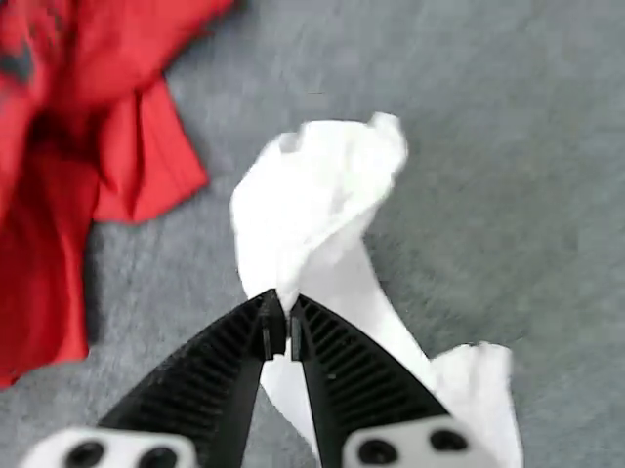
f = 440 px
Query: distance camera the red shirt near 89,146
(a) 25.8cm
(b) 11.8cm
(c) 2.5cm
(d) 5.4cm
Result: (a) 25.8cm
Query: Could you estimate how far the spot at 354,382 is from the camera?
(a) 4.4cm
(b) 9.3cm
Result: (b) 9.3cm
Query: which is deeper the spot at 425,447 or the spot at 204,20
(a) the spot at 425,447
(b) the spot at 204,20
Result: (b) the spot at 204,20
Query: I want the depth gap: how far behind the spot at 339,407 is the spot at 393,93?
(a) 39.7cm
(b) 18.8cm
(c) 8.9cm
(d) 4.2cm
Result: (b) 18.8cm
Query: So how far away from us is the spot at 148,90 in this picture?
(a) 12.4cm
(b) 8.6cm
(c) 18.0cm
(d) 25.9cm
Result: (d) 25.9cm
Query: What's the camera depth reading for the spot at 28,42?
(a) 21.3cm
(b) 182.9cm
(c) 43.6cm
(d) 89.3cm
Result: (a) 21.3cm
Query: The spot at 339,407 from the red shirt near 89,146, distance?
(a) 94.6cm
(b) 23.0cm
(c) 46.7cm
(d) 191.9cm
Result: (b) 23.0cm
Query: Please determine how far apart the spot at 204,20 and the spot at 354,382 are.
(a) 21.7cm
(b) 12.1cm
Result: (a) 21.7cm
